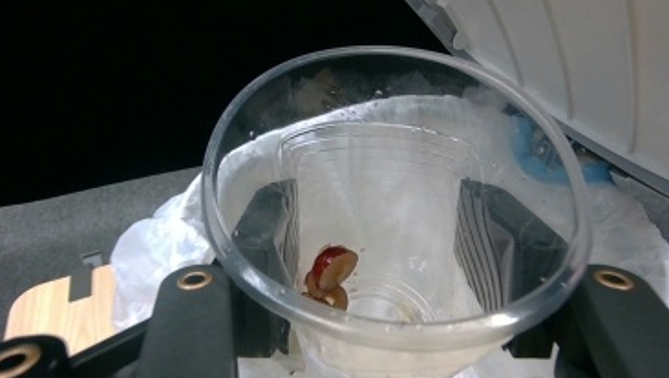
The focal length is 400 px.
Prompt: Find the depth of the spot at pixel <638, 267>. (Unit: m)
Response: 0.169 m

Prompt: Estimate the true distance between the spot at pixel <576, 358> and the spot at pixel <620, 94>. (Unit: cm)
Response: 12.3 cm

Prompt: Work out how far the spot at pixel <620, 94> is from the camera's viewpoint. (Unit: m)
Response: 0.147 m

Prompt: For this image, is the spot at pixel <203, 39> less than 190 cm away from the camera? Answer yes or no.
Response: yes

